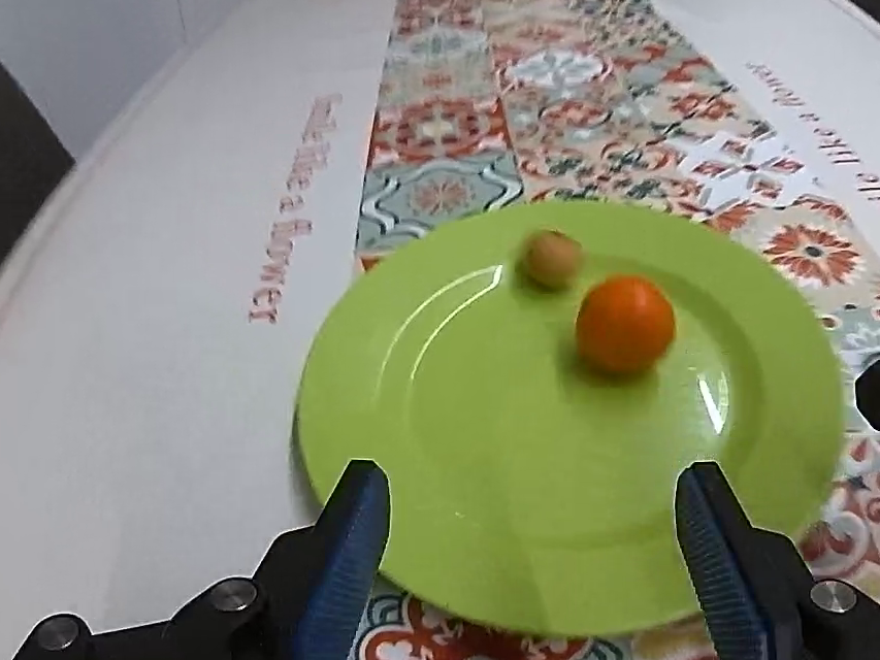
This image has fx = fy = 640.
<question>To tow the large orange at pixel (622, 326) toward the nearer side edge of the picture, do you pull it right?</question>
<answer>yes</answer>
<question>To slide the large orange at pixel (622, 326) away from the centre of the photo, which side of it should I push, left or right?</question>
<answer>left</answer>
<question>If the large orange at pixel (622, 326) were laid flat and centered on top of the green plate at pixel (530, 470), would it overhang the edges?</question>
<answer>no</answer>
